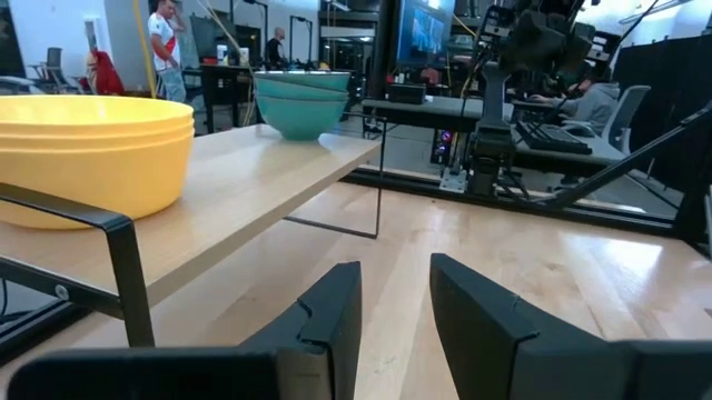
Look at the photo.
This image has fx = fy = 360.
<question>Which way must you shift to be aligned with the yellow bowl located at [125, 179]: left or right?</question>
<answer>left</answer>
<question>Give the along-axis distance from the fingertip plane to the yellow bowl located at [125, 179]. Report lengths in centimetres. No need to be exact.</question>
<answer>10</answer>
